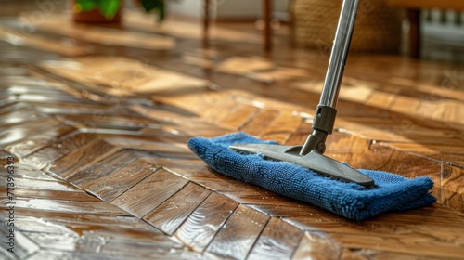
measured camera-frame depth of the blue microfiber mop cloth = 1.9 m.
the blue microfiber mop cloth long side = 0.4 m.
